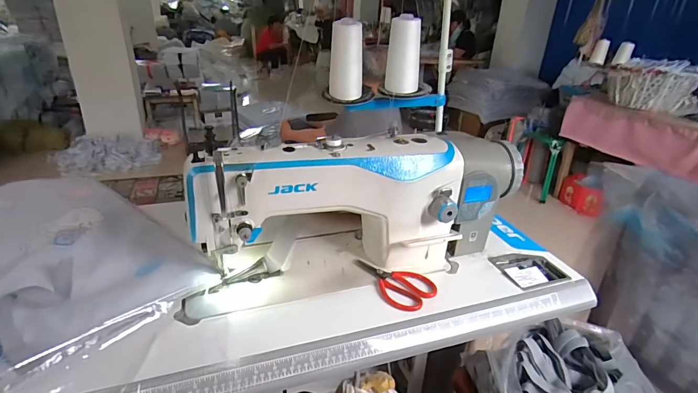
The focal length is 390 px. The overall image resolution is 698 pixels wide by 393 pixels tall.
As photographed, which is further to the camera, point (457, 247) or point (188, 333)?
point (457, 247)

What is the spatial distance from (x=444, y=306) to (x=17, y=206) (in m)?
0.890

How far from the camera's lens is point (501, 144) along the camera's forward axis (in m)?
0.732

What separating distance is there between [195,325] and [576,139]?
2642 mm

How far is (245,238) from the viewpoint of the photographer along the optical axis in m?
0.578

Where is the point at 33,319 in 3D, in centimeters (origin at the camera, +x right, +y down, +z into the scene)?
(-44.6, 17.4, 55.2)

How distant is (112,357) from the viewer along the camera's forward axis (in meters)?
0.513

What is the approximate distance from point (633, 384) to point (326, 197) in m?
0.676

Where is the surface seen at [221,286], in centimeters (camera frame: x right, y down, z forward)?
(-21.3, 15.1, 65.3)

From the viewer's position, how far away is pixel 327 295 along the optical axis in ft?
2.196

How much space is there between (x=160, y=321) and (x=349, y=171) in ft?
1.172

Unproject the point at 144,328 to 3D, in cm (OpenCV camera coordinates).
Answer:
(-29.1, 18.8, 55.6)

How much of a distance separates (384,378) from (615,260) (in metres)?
0.613

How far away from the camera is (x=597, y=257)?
0.943 metres

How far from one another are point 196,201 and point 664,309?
947 mm

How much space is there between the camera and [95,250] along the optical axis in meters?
0.706

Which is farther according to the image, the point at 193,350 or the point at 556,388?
the point at 556,388

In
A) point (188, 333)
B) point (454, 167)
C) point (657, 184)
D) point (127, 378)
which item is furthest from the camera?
point (657, 184)

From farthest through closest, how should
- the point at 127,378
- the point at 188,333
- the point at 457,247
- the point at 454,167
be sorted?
the point at 457,247 → the point at 454,167 → the point at 188,333 → the point at 127,378

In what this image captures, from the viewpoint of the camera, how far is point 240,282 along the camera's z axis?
2.188 ft

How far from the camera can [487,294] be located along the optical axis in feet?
2.243

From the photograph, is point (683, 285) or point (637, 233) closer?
point (683, 285)

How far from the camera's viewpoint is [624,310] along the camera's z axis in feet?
2.929
